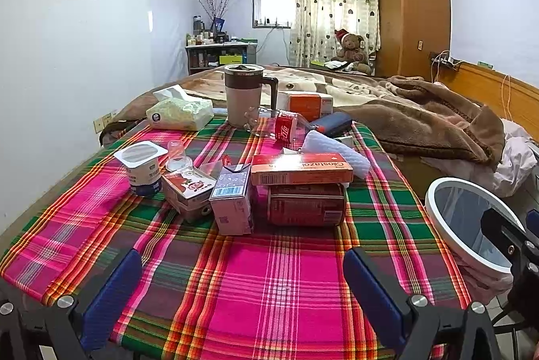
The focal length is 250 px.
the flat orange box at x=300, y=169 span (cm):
11
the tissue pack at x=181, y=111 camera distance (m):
0.51
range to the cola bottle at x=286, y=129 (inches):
18
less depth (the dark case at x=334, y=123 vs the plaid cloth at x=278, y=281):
plaid cloth
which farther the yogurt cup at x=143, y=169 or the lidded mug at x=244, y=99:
lidded mug
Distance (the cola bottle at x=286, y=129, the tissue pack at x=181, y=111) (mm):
232
